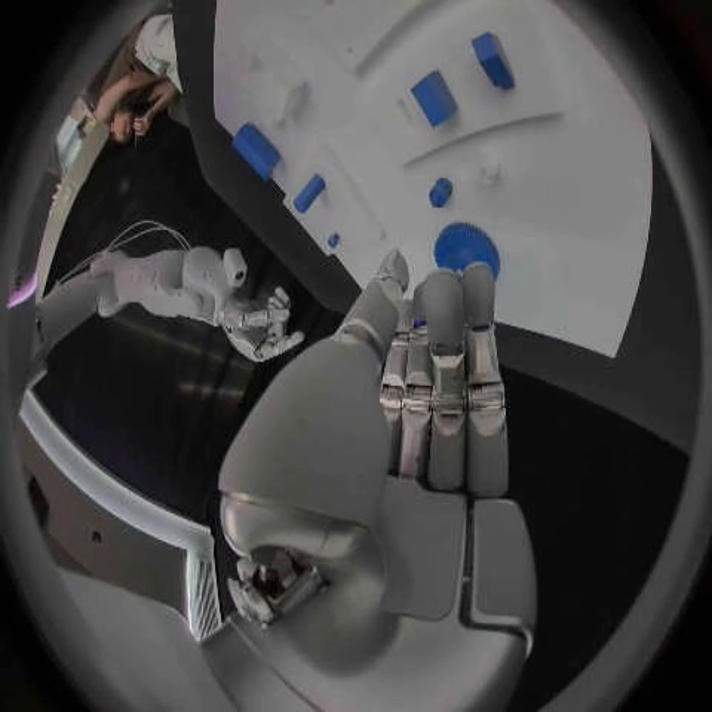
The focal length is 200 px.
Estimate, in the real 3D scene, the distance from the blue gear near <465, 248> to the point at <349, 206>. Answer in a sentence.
The actual distance between the blue gear near <465, 248> and the point at <349, 206> is close to 13.3 centimeters.
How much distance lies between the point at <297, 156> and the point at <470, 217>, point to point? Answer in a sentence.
The 3D distance between the point at <297, 156> and the point at <470, 217> comes to 19.8 centimeters.
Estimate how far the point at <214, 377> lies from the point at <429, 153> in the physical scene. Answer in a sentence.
A string stretched from the point at <429, 153> to the point at <214, 377> would measure 139.0 centimeters.
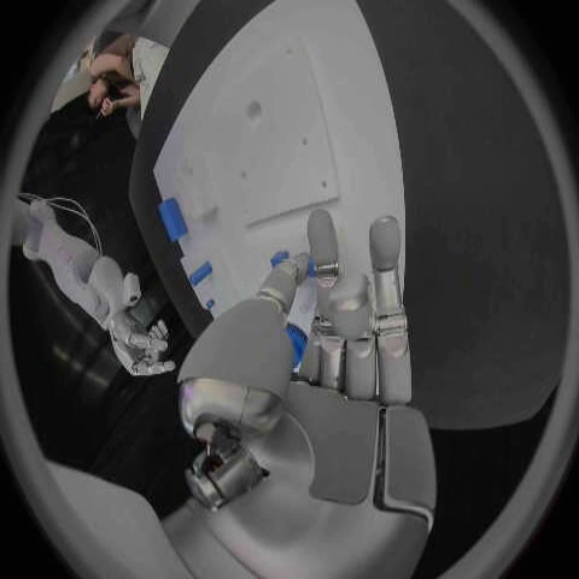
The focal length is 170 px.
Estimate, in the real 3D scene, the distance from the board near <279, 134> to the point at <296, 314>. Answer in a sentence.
The actual distance between the board near <279, 134> and the point at <296, 314> is close to 16.1 centimeters.
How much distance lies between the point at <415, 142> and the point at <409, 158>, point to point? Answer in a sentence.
The 3D distance between the point at <415, 142> and the point at <409, 158> comes to 1.1 centimeters.
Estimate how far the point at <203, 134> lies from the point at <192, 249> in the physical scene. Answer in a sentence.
A string stretched from the point at <192, 249> to the point at <203, 134> would measure 17.8 centimeters.
